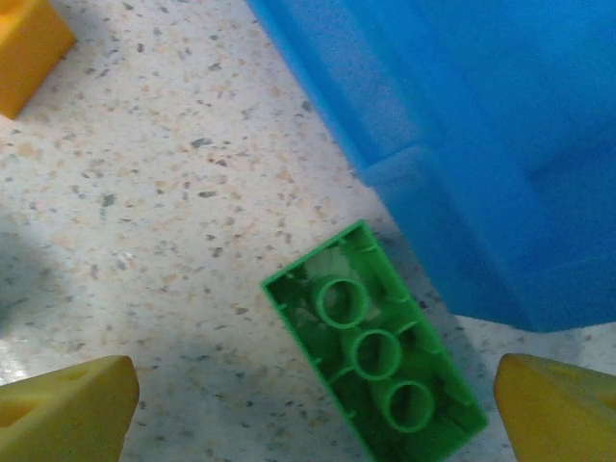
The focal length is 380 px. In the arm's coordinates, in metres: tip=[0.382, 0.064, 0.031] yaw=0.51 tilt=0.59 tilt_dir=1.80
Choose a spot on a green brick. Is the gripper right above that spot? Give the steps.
Green brick: at (375, 352)
Going straight down, the gripper lands at: (304, 360)
Gap right in the image: about 0.022 m
Gap up in the image: about 0.002 m
Image right, in the arm's axes = (cos(yaw), sin(yaw)) = (cos(0.51), sin(0.51)) = (0.873, 0.488)
Image up, in the arm's axes = (-sin(yaw), cos(yaw)) = (-0.488, 0.873)
Move = gap right * image right + gap up * image up = 0.022 * (0.873, 0.488) + 0.002 * (-0.488, 0.873) = (0.018, 0.012) m
Target = tip + move = (0.382, 0.064) + (0.018, 0.012) = (0.400, 0.076) m
Distance to move = sqrt(0.018^2 + 0.012^2) = 0.022 m
Lined up (within 0.02 m)? 0.022 >= 0.02, so no
